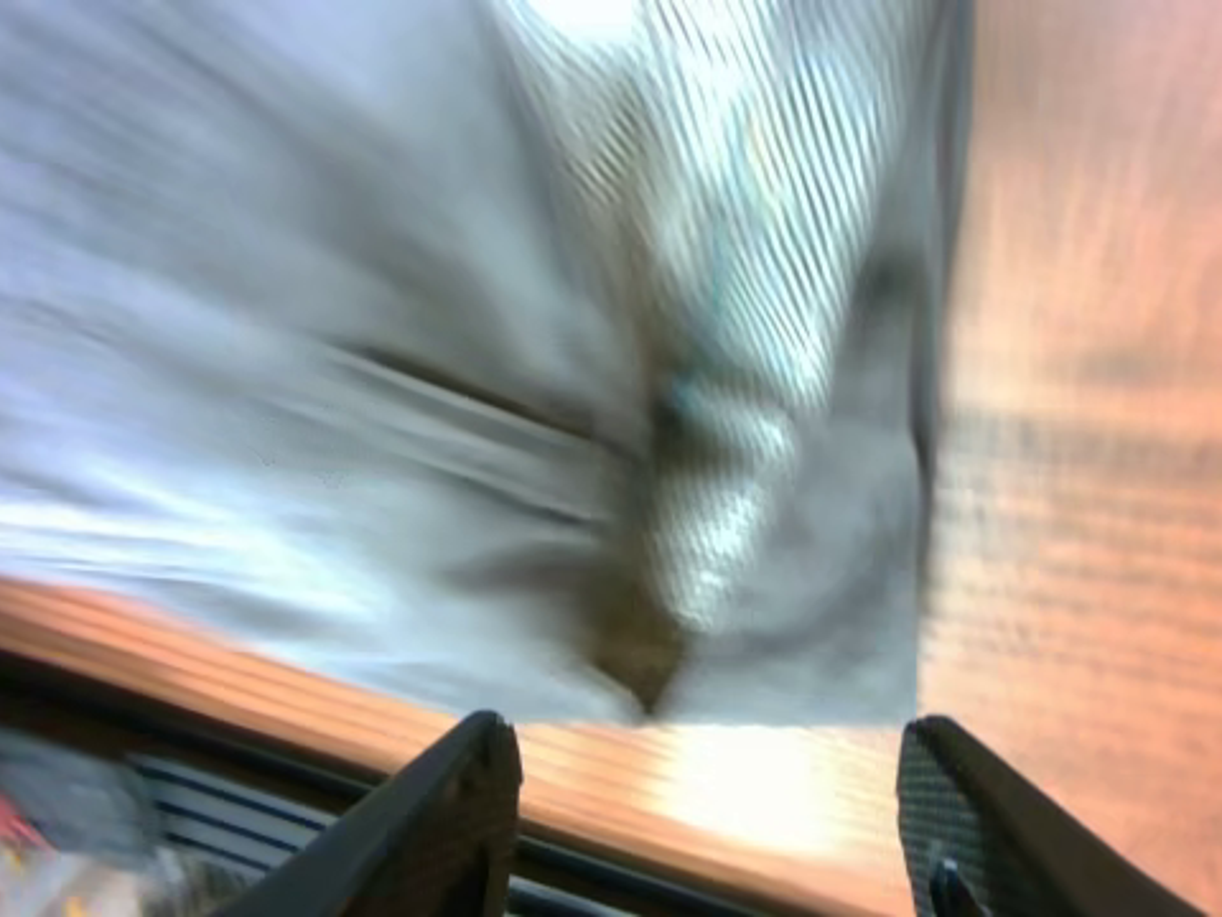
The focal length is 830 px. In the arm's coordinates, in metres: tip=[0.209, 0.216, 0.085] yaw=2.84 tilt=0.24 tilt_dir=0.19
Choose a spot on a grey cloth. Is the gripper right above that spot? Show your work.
Grey cloth: at (421, 294)
Going straight down, the gripper lands at: (800, 410)
Gap right in the image ≈ -0.083 m
Gap up in the image ≈ 0.016 m
Image right, in the arm's axes = (cos(yaw), sin(yaw)) = (cos(2.84), sin(2.84)) = (-0.955, 0.297)
Image up, in the arm's axes = (-sin(yaw), cos(yaw)) = (-0.297, -0.955)
Move = gap right × image right + gap up × image up = -0.083 × (-0.955, 0.297) + 0.016 × (-0.297, -0.955) = (0.075, -0.040) m
Target = tip + move = (0.209, 0.216) + (0.075, -0.040) = (0.284, 0.176) m
Length of the move = √(0.075² + (-0.040)²) = 0.085 m
Lined up (within 0.02 m)? 0.085 ≥ 0.02, so no
